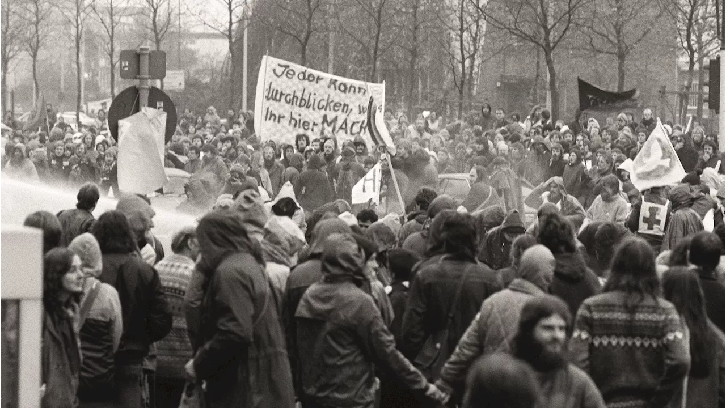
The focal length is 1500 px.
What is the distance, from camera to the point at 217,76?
2643 inches

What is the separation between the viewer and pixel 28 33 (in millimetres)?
72750

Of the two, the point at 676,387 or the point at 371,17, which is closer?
the point at 676,387

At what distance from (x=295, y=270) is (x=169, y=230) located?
14.8 ft

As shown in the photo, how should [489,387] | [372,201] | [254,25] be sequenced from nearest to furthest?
[489,387] → [372,201] → [254,25]

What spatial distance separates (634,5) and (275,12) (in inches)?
398

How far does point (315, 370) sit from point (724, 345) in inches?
93.5

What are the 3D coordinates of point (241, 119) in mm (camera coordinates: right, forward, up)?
(-2611, 32281, 1807)

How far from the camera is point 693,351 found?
7320 mm

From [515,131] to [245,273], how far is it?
64.9 ft

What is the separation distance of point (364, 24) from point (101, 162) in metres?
20.4

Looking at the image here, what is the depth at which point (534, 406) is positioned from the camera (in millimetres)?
4402

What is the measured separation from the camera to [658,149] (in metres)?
14.6

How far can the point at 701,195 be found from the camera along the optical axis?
13500 millimetres

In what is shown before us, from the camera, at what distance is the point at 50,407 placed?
6727 millimetres

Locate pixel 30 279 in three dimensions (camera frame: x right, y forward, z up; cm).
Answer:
(-103, 468, -24)

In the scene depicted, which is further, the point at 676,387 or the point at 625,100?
the point at 625,100

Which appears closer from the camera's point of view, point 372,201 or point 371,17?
point 372,201

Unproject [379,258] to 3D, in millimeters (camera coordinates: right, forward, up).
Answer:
(103, 9555, -344)

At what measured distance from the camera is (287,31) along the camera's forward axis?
4159 centimetres

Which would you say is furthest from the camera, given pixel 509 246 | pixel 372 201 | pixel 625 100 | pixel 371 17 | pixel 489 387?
pixel 371 17

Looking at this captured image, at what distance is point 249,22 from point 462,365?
131ft

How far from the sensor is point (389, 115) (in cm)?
3531
